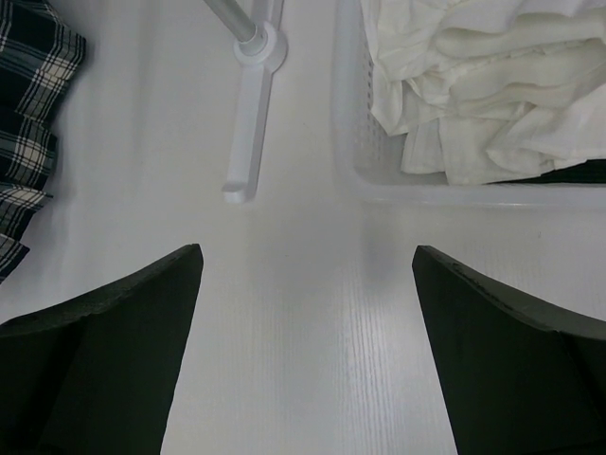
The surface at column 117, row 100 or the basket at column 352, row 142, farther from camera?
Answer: surface at column 117, row 100
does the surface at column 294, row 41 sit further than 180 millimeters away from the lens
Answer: Yes
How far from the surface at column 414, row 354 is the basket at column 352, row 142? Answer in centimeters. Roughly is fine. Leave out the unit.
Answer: 21
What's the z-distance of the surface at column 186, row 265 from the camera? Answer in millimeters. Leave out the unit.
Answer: 135
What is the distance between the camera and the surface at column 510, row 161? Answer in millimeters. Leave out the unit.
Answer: 299
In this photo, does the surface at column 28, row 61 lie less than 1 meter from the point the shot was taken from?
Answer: Yes
